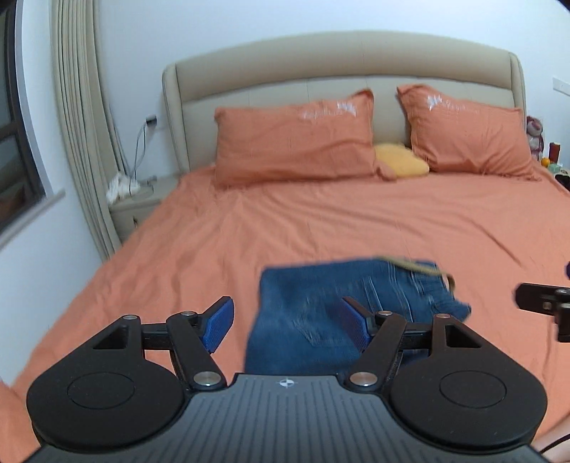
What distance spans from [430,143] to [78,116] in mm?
1830

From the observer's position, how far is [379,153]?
936 mm

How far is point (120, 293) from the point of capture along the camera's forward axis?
1.634ft

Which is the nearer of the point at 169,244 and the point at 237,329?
the point at 237,329

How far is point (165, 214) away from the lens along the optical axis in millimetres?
858

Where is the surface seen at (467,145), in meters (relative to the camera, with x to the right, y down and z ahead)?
(0.701, -0.359, 0.806)

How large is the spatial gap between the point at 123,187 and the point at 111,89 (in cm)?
65.7

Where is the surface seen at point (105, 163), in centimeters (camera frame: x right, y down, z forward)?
(-117.7, -48.2, 136.3)

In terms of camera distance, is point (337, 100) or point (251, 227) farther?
point (337, 100)

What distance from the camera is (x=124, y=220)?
1.183 metres

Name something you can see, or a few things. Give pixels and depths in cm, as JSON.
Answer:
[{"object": "bed", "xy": [356, 221], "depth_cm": 66.2}, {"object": "jeans", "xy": [320, 291], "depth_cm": 41.2}, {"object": "nightstand", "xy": [139, 203], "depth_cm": 112.7}, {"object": "curtain", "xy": [82, 125], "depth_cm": 109.8}]

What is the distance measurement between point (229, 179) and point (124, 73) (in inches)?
42.22

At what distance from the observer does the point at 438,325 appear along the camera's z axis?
0.082 m

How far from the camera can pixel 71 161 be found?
1.133 m

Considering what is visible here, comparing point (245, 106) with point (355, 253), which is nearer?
point (355, 253)

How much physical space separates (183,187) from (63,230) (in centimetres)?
81.5

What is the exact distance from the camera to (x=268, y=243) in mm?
627

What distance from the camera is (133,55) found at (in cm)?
105.0
